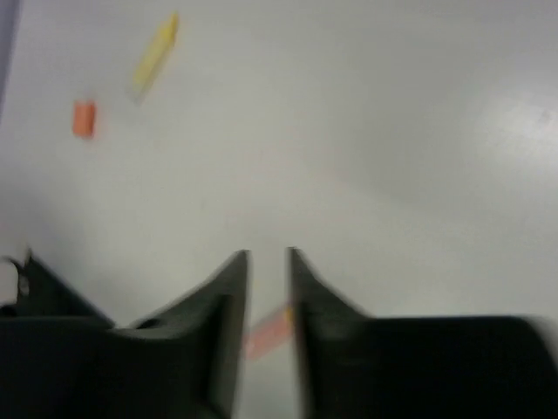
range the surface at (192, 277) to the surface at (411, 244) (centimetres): 21.6
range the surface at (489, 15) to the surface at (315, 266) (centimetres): 22.2
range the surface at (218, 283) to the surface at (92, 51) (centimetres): 43.2
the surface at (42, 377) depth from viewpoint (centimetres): 3.1
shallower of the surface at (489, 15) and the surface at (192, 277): surface at (489, 15)
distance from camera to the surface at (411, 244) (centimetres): 25.9
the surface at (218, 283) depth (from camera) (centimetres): 10.4
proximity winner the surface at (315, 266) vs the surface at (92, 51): surface at (315, 266)
